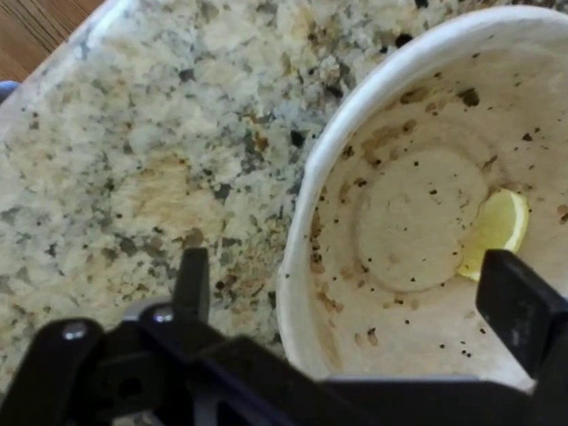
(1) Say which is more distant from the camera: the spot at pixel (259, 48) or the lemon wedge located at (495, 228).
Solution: The farther one is the lemon wedge located at (495, 228).
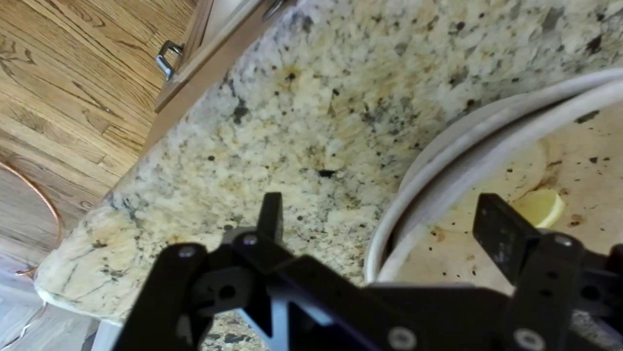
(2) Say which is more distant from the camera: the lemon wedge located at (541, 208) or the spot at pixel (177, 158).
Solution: The farther one is the lemon wedge located at (541, 208).
